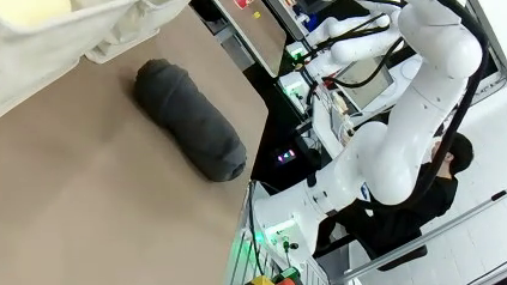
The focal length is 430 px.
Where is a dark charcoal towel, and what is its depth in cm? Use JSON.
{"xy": [169, 98], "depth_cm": 58.5}
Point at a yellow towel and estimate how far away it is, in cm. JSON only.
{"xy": [23, 6], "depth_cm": 36.2}
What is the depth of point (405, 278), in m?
2.779
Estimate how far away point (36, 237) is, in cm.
35.5
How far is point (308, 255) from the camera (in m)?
1.108
